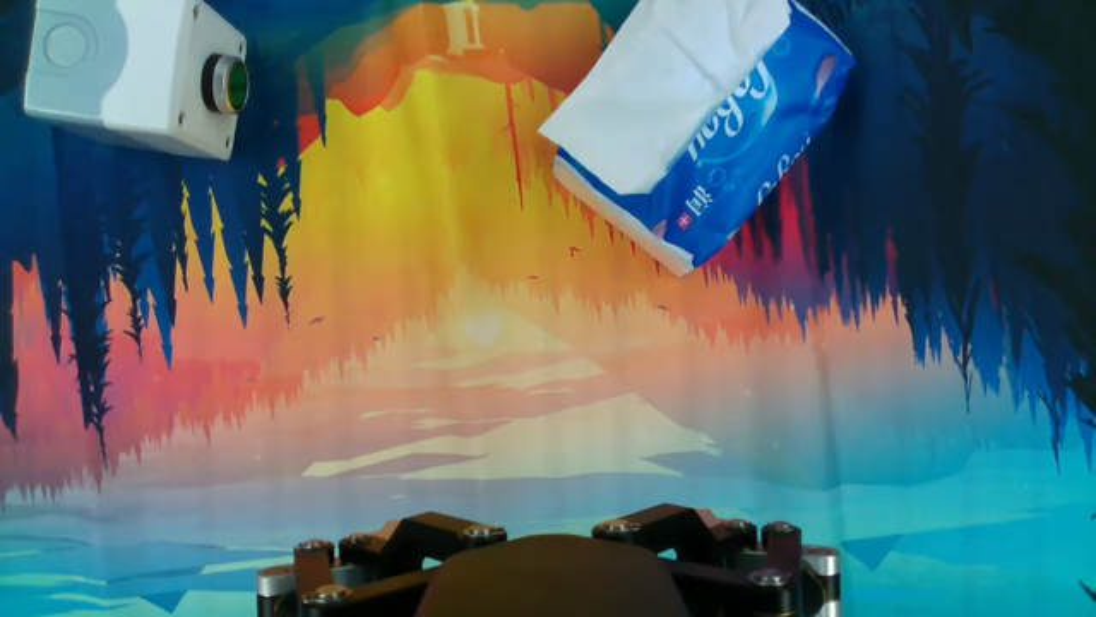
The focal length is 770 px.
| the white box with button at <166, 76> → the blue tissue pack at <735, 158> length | 28 cm. |
